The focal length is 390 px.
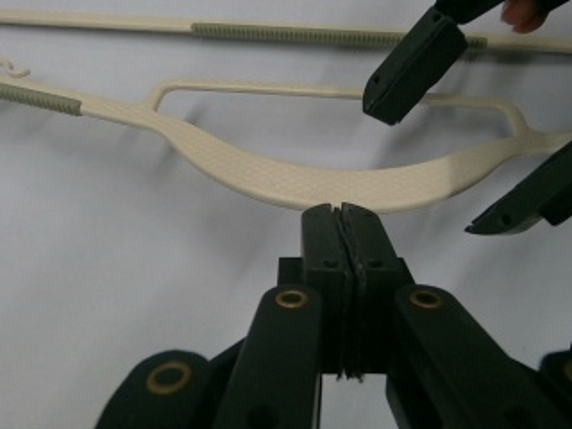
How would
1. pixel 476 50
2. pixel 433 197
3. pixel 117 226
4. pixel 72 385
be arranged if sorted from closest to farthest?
pixel 433 197 → pixel 72 385 → pixel 117 226 → pixel 476 50

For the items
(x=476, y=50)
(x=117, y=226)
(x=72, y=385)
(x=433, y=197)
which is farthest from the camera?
(x=476, y=50)

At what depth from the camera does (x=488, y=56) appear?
0.636ft

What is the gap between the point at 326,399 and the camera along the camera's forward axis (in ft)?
0.463

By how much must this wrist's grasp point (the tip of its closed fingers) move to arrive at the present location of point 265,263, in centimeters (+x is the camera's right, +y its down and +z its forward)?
(-2.1, 1.3, 4.7)

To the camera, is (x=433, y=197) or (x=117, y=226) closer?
(x=433, y=197)

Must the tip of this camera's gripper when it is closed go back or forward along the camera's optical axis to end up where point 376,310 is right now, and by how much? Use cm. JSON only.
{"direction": "back", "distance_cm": 4.2}

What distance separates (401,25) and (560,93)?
86 mm

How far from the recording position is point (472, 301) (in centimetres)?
15.2

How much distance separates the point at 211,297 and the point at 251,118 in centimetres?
8.5

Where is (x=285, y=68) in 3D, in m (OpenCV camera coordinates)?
(0.000, -0.074, 0.196)

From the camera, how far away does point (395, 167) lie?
174mm

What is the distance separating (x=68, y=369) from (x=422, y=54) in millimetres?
175

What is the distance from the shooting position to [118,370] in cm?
14.8

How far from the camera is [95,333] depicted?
6.05 inches

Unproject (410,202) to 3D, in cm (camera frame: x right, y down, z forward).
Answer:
(3.7, -0.3, 11.3)

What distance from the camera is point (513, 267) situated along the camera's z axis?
0.156m

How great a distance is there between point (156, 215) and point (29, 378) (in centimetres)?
7.7

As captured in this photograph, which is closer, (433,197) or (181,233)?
(433,197)

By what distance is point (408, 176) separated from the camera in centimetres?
11.7

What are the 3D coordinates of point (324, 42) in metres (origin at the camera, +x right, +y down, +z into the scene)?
(0.020, -0.088, 0.198)

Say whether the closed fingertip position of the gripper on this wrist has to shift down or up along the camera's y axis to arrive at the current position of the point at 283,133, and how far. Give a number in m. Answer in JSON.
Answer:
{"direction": "up", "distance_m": 0.046}

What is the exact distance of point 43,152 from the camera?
18.4cm

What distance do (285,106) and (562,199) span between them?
4.81 inches

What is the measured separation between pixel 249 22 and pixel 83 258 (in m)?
0.145

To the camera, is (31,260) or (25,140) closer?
(31,260)

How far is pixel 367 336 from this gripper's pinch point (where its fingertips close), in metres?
0.043
